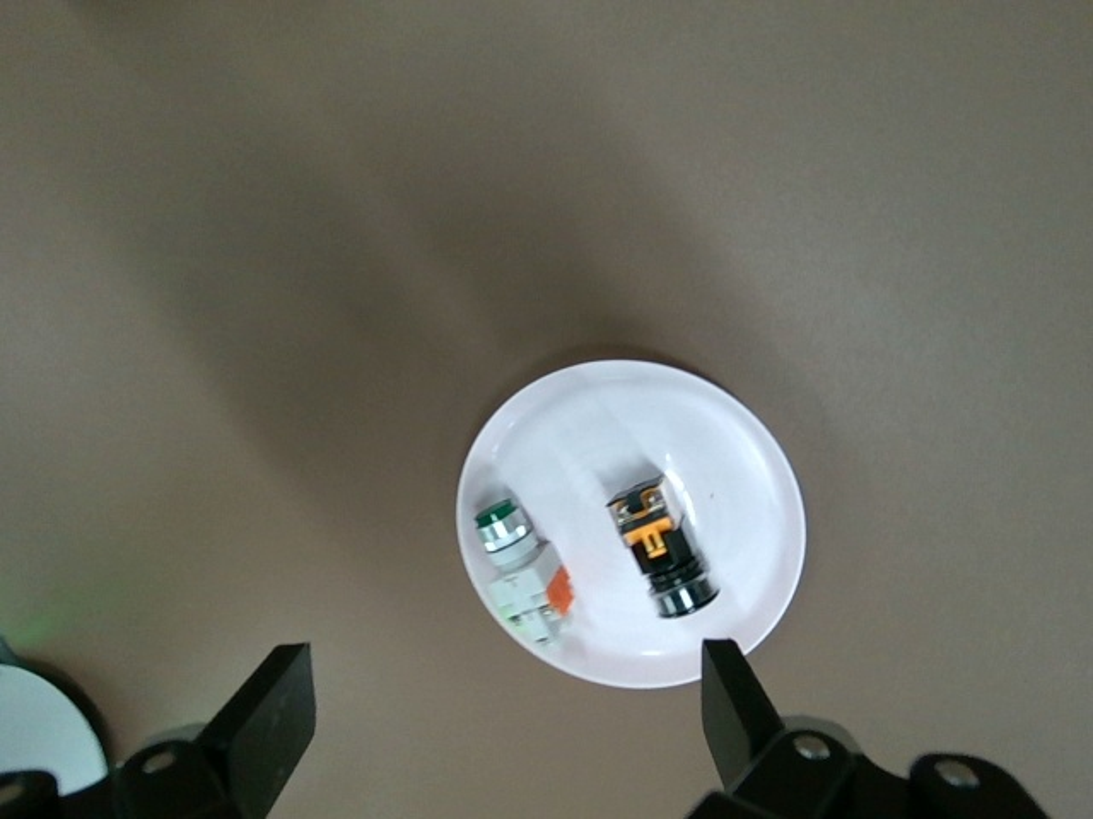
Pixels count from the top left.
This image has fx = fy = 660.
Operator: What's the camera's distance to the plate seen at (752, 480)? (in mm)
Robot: 341 mm
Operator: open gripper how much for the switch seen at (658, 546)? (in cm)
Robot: 2.7 cm
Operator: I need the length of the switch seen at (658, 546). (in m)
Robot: 0.067 m
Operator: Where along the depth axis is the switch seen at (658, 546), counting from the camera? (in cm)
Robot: 32.7 cm
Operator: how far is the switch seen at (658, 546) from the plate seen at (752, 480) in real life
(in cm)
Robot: 6.1 cm
